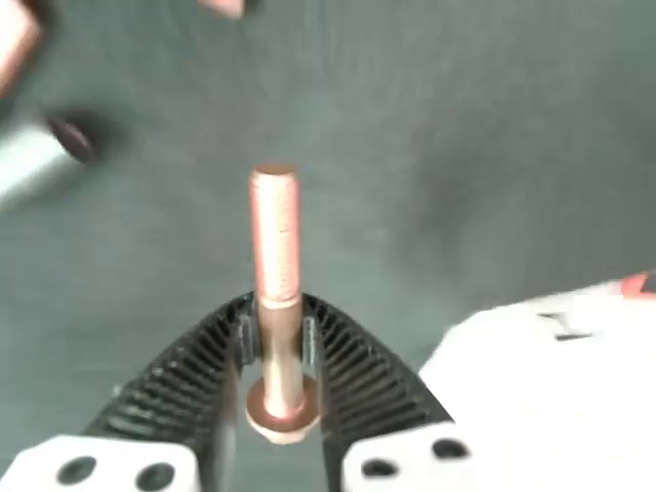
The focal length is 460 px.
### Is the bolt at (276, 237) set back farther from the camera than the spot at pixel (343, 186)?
no

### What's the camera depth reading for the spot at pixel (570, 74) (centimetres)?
16.4 centimeters from the camera.

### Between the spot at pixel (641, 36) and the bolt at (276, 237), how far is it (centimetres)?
About 15.2 centimeters, straight-line.

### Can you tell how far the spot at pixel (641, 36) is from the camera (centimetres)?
Estimated at 16.2 centimeters.

